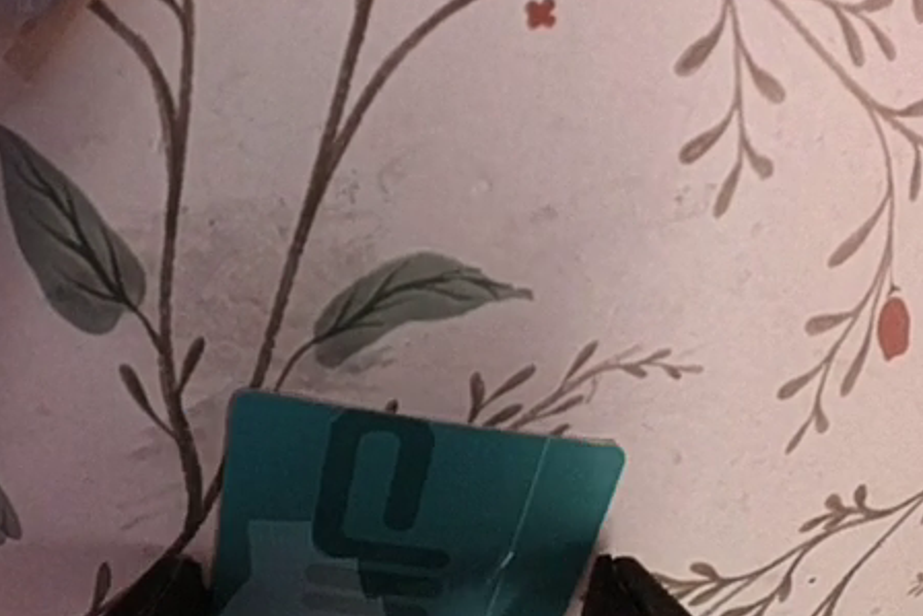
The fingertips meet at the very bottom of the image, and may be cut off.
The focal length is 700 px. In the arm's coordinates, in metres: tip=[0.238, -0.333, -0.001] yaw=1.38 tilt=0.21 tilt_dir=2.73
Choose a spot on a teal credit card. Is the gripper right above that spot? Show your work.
Teal credit card: pixel (404, 557)
Going straight down, the gripper lands at: (397, 588)
Gap right in the picture ≈ 0.002 m
Gap up in the picture ≈ 0.005 m
Picture right, in the arm's axes = (cos(yaw), sin(yaw)) = (cos(1.38), sin(1.38)) = (0.190, 0.982)
Picture up, in the arm's axes = (-sin(yaw), cos(yaw)) = (-0.982, 0.190)
Move = gap right · picture right + gap up · picture up = 0.002 · (0.190, 0.982) + 0.005 · (-0.982, 0.190) = (-0.005, 0.003) m
Goal = tip + move = (0.238, -0.333) + (-0.005, 0.003) = (0.233, -0.330) m
Distance to move = √((-0.005)² + 0.003²) = 0.006 m
Lined up (within 0.02 m)? 0.006 < 0.02, so yes
